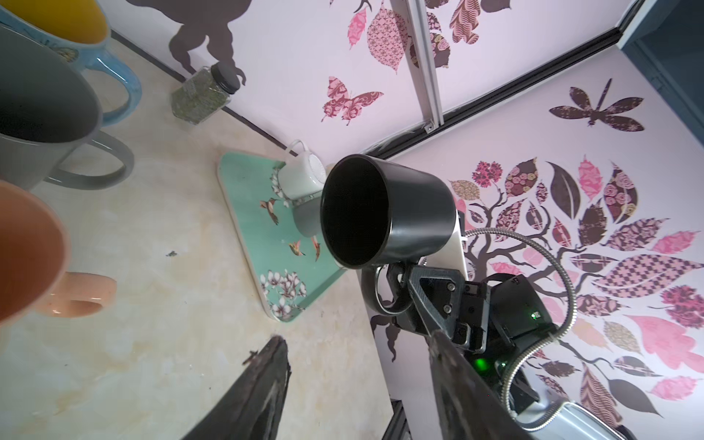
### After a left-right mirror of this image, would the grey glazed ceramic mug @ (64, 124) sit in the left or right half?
Right.

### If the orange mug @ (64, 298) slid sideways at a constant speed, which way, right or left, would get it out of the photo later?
Right.

